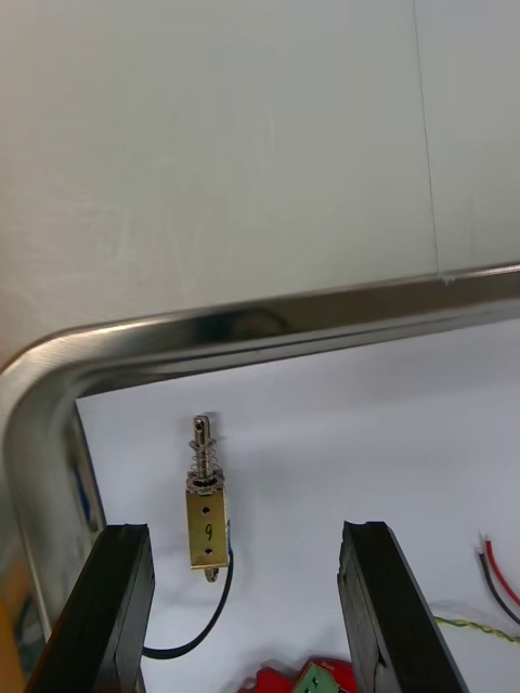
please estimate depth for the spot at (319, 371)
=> 16.1cm.
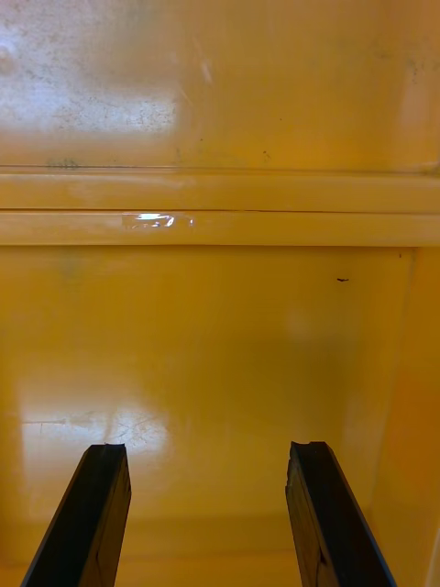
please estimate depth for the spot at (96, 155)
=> 20.8cm.
